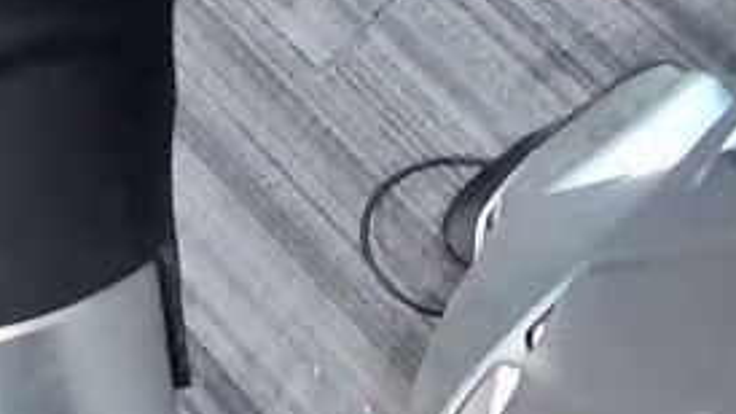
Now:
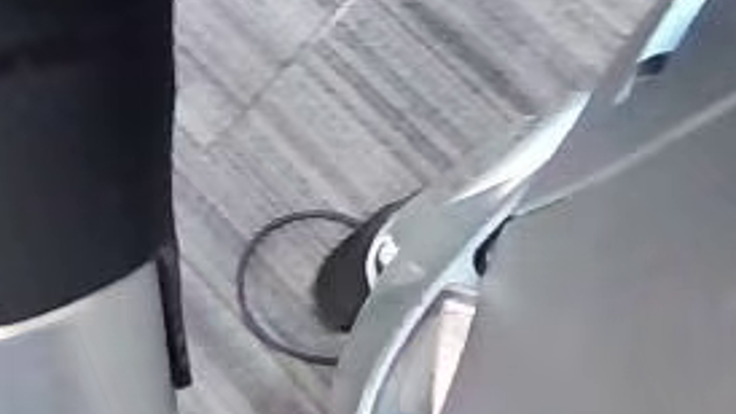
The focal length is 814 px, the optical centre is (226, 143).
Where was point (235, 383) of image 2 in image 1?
[348, 315]
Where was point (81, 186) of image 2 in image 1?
on the gripper
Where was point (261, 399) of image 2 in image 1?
[378, 331]
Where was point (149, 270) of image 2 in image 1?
on the gripper
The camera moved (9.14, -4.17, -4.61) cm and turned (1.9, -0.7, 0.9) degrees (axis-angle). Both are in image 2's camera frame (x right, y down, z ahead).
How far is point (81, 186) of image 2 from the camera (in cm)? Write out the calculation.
Match in image 1: it moves with the camera, so can't triangulate
Estimated depth ≈ 6.3 cm
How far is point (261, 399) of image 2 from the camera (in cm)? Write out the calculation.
Match in image 1: (378, 331)
Lens distortion: small
Without the rotation = (378, 331) rotated by (-1.9, 0.7, -0.9) degrees = (393, 358)
Parallax in x = 393 - 261 = 132 px
Pixels from centre = 393 - 226 = 167 px
Depth = (focal length × move right - pixels from centre × move ahead) / parallax = (814 × 9.14 - 167 × (-4.61)) / 132 = (7439.96 - (-769.87)) / 132 = 8209.83 / 132 = 62.2 cm
